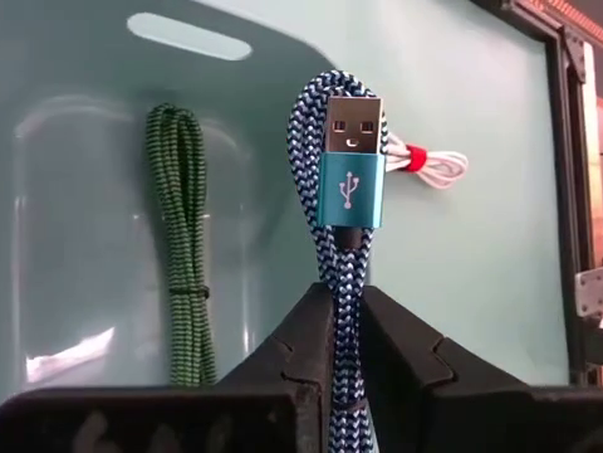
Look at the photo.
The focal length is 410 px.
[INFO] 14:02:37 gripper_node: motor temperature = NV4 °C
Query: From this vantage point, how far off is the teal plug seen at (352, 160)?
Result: 99 millimeters
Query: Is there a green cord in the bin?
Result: Yes, a bundled green one.
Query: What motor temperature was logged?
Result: The logged motor temperature was NV4 °C.
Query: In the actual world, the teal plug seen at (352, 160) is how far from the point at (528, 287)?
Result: 412 millimeters
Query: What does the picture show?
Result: A dark gripper holds a blue-and-white braided USB cable near a grey bin with a green cord inside, and a bundled white cable lies on the table.
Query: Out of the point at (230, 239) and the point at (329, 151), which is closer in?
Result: the point at (329, 151)
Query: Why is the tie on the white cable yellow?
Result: It's red, not yellow.
